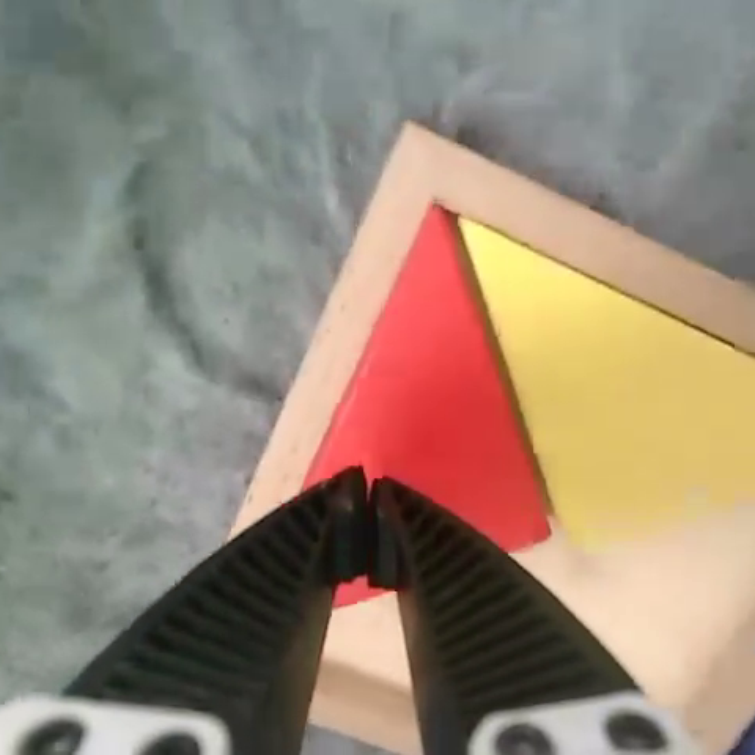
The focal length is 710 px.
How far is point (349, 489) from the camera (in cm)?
11.7
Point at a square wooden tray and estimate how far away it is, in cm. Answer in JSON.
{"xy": [710, 606], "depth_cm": 15.7}
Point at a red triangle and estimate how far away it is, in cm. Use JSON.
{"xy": [427, 417], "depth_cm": 13.4}
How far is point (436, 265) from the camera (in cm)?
12.5
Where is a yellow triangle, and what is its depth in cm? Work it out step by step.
Pixel: (656, 425)
Edges: (579, 541), (684, 325)
Size in the image = √((684 − 579)² + (541 − 325)²) = 240 px
True size ≈ 4.6 cm
Distance = focal length × true size / size in the image = 710 × 4.6 / 240 = 13.6 cm
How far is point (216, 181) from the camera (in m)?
0.13
